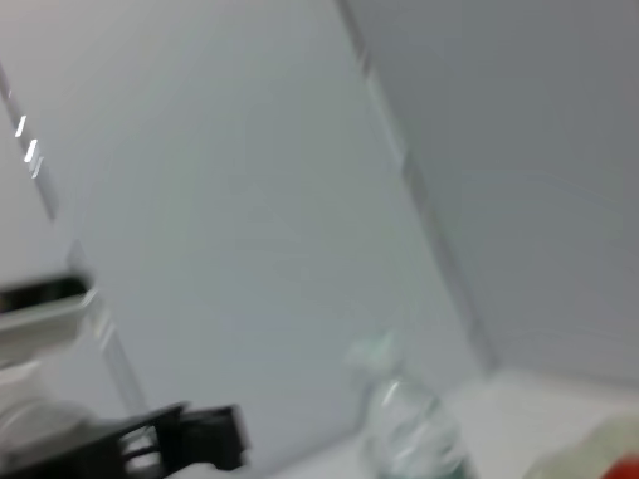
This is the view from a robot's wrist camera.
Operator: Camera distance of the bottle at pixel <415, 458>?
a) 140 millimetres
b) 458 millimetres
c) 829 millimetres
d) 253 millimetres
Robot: b
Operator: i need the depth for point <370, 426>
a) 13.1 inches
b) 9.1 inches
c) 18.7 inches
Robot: c
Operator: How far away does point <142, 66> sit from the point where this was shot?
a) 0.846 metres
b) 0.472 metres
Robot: a
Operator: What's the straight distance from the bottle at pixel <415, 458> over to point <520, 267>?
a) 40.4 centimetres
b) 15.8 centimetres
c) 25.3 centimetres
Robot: a
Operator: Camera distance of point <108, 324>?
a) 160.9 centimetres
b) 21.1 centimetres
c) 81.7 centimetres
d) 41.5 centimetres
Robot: c
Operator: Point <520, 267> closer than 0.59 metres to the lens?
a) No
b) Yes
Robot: a
